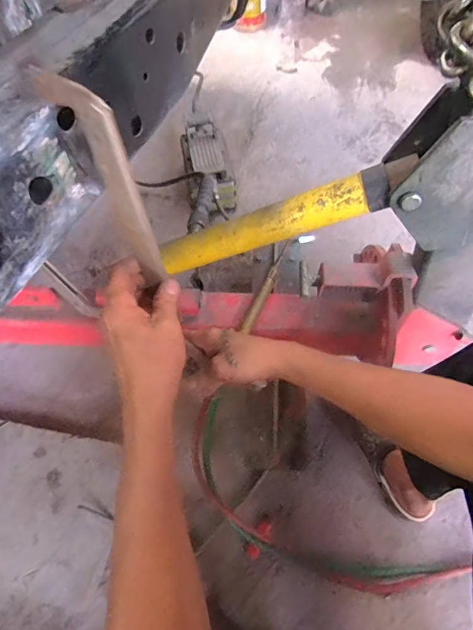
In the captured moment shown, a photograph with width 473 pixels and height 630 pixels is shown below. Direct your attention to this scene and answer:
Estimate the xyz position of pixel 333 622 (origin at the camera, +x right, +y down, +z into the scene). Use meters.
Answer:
(0.171, 0.541, 0.691)

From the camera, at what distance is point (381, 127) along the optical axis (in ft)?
4.49

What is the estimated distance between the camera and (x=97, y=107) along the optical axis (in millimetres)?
269

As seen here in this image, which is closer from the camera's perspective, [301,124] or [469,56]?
[469,56]

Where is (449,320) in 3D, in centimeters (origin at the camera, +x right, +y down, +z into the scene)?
(38.5, 1.0, 71.0)

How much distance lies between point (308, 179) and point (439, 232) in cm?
80.2

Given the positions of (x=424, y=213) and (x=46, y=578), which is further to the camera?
(x=46, y=578)

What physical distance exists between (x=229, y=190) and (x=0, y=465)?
0.86 metres

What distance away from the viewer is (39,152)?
311 millimetres

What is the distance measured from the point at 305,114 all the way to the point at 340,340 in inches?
40.53

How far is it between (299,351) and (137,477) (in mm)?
207

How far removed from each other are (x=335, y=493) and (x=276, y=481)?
0.390ft

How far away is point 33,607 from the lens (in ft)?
2.27

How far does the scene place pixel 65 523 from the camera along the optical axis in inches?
29.24

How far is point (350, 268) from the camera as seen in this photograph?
687 mm

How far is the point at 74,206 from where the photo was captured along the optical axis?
0.37 m

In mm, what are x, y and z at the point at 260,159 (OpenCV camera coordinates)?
(79, -519, 1310)

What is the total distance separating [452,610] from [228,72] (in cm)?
180.2

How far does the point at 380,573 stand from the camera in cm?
72.4

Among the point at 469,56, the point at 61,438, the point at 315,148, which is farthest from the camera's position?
the point at 315,148

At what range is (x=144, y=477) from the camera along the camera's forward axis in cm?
31.1

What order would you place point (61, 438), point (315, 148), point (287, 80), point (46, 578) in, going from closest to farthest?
1. point (46, 578)
2. point (61, 438)
3. point (315, 148)
4. point (287, 80)

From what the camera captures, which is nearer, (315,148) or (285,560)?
(285,560)
